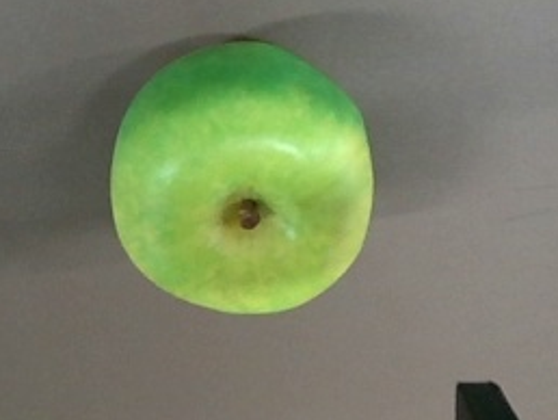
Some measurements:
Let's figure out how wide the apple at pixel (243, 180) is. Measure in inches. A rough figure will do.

3in

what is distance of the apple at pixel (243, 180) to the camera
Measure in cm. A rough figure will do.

23cm

